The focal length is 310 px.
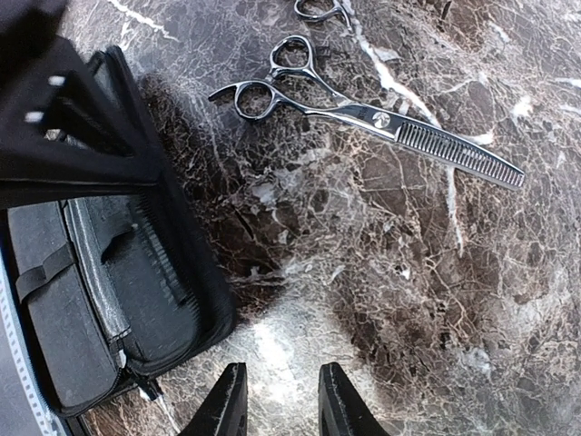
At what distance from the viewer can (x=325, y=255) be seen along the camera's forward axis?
0.464 feet

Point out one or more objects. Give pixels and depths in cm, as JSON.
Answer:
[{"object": "case", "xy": [100, 273], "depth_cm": 17.9}]

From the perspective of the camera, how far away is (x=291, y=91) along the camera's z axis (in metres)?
0.156

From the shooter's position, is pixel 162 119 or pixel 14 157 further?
pixel 162 119

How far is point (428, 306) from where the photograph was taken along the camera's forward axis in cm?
12.2

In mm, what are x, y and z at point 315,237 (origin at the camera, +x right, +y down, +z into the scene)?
(15, 9, 144)

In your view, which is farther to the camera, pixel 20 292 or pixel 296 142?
pixel 20 292

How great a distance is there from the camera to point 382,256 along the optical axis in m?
0.132

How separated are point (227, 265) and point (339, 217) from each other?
0.063 metres

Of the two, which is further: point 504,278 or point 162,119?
point 162,119

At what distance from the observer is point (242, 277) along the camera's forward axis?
0.155 meters

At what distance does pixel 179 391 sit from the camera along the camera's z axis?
0.163 meters

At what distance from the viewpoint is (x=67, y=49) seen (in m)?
0.097

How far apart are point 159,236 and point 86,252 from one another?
88mm

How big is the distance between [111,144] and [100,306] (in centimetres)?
11.3

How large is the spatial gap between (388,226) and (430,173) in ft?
0.102

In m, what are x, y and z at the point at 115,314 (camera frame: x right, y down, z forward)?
(-0.106, 0.061, 0.172)

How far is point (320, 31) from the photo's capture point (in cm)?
15.3
